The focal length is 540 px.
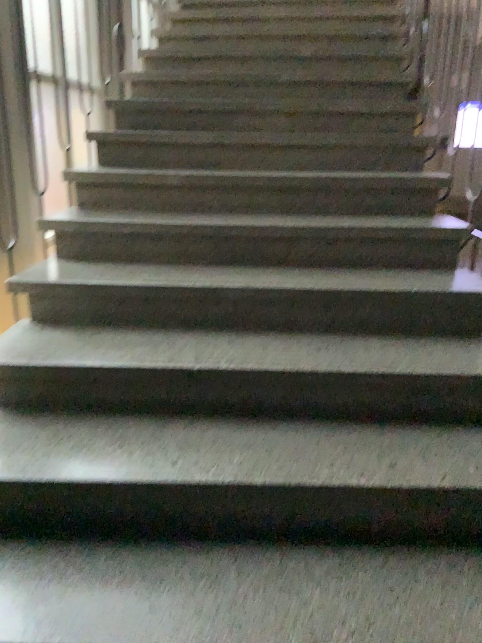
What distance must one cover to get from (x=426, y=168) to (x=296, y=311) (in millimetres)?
1101

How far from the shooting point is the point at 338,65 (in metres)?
3.24

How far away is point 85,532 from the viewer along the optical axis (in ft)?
4.31

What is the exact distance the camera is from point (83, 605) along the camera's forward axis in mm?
1117

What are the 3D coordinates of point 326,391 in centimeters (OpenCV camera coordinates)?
(25, 22, 153)

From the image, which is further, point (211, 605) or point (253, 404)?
point (253, 404)

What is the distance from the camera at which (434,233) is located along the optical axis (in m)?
2.06

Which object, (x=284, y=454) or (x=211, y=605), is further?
(x=284, y=454)

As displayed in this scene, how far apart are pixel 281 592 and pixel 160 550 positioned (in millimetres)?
308

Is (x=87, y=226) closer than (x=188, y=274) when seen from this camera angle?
No

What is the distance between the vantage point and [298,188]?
2.38 m

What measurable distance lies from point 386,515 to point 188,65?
2988mm

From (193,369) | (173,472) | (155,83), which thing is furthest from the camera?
(155,83)

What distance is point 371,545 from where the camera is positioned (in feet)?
4.30

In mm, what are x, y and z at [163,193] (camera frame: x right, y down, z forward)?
(-331, -522, 2314)

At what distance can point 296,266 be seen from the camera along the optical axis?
203 cm

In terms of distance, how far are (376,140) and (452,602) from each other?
2089 mm

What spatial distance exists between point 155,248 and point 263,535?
1154 mm

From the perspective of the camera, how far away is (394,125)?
2.71 meters

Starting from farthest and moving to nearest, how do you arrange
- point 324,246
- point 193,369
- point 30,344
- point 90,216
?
point 90,216 → point 324,246 → point 30,344 → point 193,369

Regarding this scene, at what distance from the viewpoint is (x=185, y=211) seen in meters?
2.31

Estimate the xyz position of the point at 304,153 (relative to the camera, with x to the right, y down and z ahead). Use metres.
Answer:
(0.31, -0.77, 2.58)

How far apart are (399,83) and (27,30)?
76.5 inches
